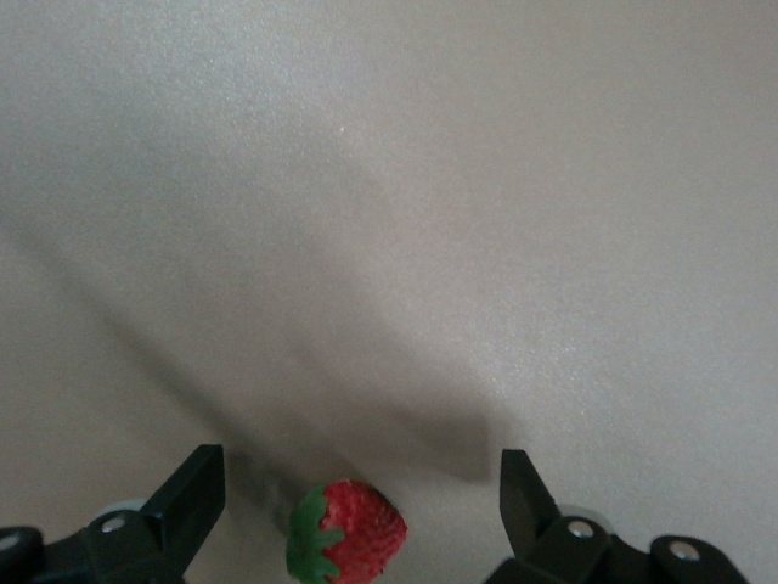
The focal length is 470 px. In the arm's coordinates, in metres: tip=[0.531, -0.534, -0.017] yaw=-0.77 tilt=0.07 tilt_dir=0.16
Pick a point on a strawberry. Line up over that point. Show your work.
Strawberry: at (347, 532)
Spot straight below the gripper: (363, 475)
Gap right in the image ~ -0.003 m
Gap up in the image ~ -0.003 m
Image right, in the arm's axes = (cos(yaw), sin(yaw)) = (cos(-0.77), sin(-0.77)) = (0.718, -0.696)
Image up, in the arm's axes = (-sin(yaw), cos(yaw)) = (0.696, 0.718)
Move = gap right * image right + gap up * image up = -0.003 * (0.718, -0.696) + (-0.003) * (0.696, 0.718) = (-0.004, 0.000) m
Goal = tip + move = (0.531, -0.534) + (-0.004, 0.000) = (0.527, -0.534) m
Distance to move = sqrt((-0.004)**2 + 0.000**2) = 0.004 m
Lined up already (within 0.02 m)? 0.004 < 0.02, so yes
